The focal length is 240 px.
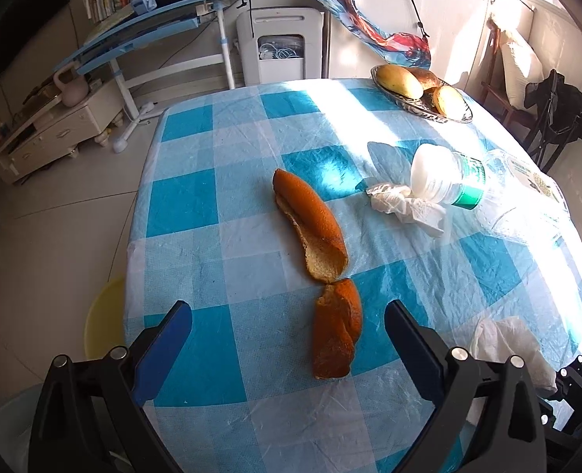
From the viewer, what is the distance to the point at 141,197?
16.6 centimetres

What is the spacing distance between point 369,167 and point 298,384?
6.42 inches

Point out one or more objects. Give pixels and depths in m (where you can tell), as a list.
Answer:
- dark oval bowl [425, 113]: 0.222 m
- crumpled tissue [405, 206]: 0.141 m
- smaller clear water bottle [452, 179]
- table [249, 431]: 0.090 m

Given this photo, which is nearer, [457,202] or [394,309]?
[394,309]

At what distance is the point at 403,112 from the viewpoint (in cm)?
23.0

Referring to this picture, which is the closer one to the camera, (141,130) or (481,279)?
(481,279)

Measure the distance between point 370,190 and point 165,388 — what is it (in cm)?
17.5

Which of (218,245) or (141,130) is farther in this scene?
(141,130)

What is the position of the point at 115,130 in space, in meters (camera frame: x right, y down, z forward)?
(-1.020, -0.617, 1.018)

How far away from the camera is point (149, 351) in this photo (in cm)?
6.8

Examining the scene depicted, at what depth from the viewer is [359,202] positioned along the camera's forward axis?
0.163 meters

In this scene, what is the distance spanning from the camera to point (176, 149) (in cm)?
19.5

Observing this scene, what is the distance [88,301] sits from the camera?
1.742 ft

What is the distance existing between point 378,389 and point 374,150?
18.3 cm

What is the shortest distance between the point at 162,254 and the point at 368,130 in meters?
0.208

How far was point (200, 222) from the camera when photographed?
0.155 m

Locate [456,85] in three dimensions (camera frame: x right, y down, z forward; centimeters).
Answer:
(89.9, -80.8, 86.6)

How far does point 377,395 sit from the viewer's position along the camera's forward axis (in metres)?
0.099
